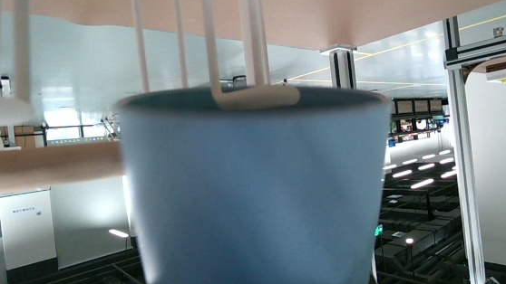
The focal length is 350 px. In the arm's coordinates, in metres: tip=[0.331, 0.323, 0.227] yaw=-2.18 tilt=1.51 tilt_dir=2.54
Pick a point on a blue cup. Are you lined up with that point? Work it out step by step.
Blue cup: pixel (254, 223)
Where the gripper would land if lowered vertically: above the image
Offset right in the image: about 0.007 m
Offset up in the image: about 0.089 m, after correcting for the viewing angle (in raw pixels, the point is below the landing spot)
Image right, in the arm's axes = (cos(yaw), sin(yaw)) = (cos(-2.18), sin(-2.18)) = (-0.572, -0.820)
Image up, in the arm's axes = (-sin(yaw), cos(yaw)) = (0.820, -0.572)
Move = offset right * image right + offset up * image up = 0.007 * (-0.572, -0.820) + 0.089 * (0.820, -0.572) = (0.069, -0.057) m
New position = tip + move = (0.331, 0.323) + (0.069, -0.057) = (0.400, 0.266) m
Length of the move = sqrt(0.069^2 + (-0.057)^2) = 0.089 m
Lined up (within 0.02 m)? 0.089 >= 0.02, so no
